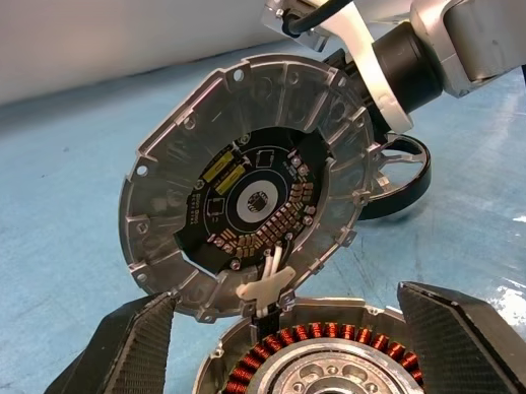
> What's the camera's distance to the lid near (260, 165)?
12.3 centimetres
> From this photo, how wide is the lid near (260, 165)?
8.7 centimetres
